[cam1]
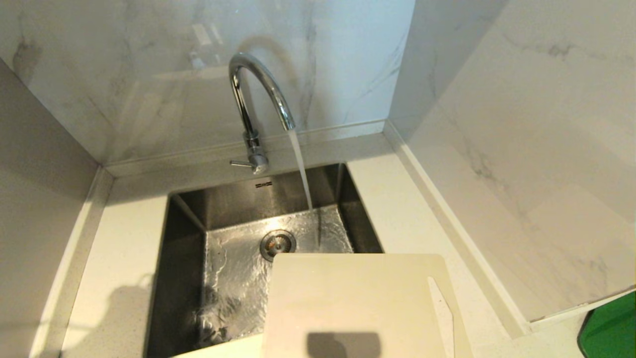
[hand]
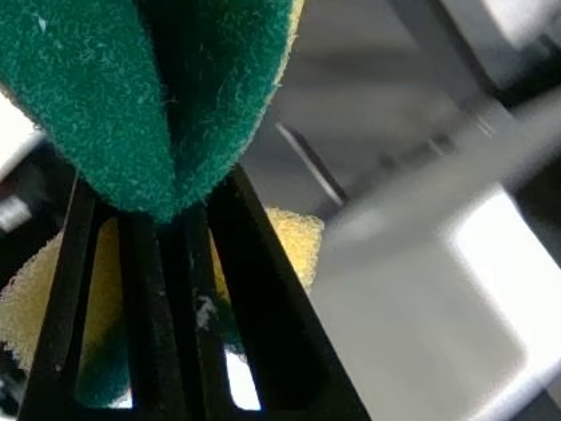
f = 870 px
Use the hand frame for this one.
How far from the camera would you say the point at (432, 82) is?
~0.744 metres
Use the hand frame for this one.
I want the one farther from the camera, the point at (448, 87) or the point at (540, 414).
the point at (448, 87)
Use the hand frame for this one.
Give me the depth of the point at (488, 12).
~0.708 metres
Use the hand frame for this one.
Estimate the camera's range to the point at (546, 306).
~0.357 metres
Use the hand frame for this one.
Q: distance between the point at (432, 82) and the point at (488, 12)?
~0.069 metres
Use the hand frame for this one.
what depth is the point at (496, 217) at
~0.348 metres
